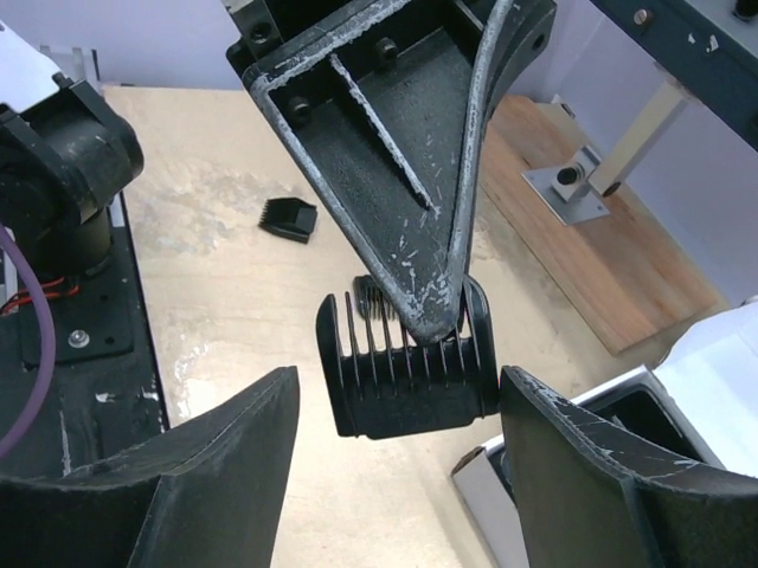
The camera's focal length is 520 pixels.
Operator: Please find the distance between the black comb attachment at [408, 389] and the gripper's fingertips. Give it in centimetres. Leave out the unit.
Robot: 0.7
